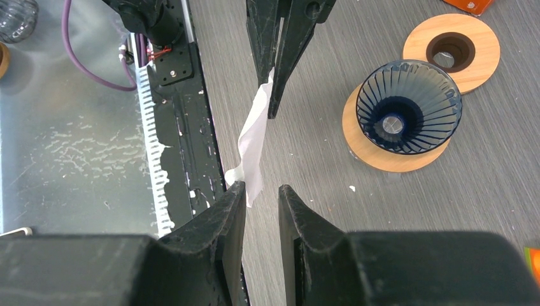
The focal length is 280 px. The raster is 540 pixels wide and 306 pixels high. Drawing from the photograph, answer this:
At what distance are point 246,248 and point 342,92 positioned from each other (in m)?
0.29

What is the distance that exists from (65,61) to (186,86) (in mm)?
294

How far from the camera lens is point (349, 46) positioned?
0.44 m

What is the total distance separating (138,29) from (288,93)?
0.853ft

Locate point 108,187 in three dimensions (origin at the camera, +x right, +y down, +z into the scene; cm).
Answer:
(-28.7, 5.6, 49.8)

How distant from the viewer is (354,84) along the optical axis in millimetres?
430

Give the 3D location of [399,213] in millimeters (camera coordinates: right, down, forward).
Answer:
(188, 81, 387)

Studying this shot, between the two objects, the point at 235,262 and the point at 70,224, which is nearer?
the point at 235,262

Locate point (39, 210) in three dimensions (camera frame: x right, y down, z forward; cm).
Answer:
(-43.6, 10.4, 52.4)

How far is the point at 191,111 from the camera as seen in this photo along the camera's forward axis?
485 millimetres

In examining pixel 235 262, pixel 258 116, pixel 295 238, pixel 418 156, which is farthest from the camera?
pixel 418 156

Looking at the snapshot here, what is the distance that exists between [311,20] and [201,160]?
0.35m

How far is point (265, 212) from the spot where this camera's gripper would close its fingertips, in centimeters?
28.9

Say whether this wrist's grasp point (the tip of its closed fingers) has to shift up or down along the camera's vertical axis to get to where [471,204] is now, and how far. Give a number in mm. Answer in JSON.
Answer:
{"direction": "down", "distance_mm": 47}

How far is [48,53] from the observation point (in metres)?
0.58

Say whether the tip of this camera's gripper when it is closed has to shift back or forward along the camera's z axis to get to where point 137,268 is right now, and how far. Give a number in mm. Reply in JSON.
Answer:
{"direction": "back", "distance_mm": 116}

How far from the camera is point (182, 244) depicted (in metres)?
0.07

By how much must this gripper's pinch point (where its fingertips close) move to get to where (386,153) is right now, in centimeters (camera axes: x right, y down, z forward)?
(13.5, -2.1, 15.4)

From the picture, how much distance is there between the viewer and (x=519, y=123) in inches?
14.56

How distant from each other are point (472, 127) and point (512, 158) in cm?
6.2

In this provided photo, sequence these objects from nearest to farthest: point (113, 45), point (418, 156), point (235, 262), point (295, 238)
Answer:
point (295, 238) < point (235, 262) < point (418, 156) < point (113, 45)

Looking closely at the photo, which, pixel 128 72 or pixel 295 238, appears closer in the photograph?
pixel 295 238

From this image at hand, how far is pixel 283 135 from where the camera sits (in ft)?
1.45

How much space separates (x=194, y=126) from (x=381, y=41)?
0.34 meters

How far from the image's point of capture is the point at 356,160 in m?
0.41

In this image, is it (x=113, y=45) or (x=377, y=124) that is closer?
(x=377, y=124)

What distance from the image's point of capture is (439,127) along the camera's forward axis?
274mm
